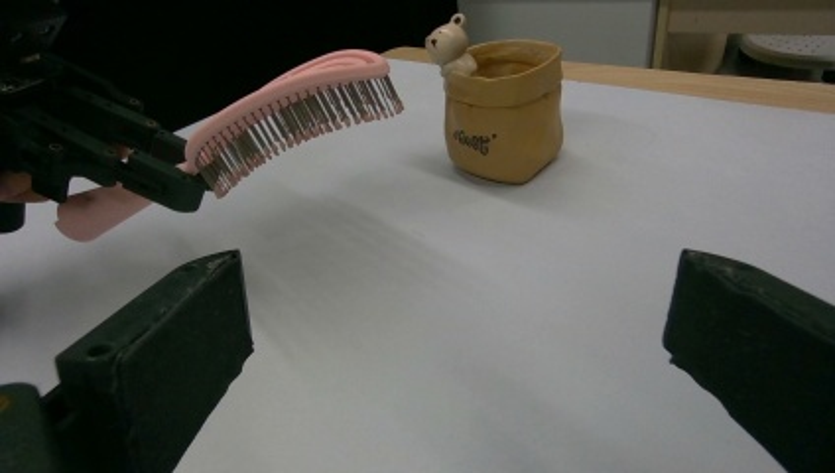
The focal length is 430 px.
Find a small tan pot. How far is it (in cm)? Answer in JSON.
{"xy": [503, 123], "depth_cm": 26.9}
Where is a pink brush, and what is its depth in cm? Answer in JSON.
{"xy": [335, 93], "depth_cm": 20.3}
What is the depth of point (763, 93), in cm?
36.1
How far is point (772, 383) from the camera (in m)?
0.069
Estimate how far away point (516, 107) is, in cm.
26.2
